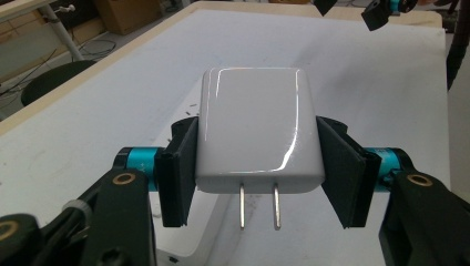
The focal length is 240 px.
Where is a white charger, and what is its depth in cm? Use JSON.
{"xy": [259, 152], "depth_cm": 8.0}
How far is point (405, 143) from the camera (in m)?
0.240
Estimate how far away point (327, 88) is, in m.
0.317
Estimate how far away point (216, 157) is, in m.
0.079
